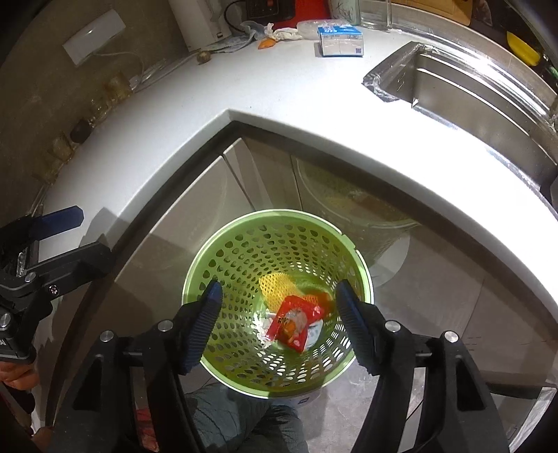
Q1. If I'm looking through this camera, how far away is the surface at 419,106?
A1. Approximately 16.0 cm.

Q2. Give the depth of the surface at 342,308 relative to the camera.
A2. Approximately 10.2 cm.

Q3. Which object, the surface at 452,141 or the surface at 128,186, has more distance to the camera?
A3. The surface at 128,186.

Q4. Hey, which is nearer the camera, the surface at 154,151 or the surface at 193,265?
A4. The surface at 154,151.

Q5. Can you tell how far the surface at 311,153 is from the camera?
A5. Approximately 20.2 cm.

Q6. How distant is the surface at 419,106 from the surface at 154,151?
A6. Approximately 29.8 cm.

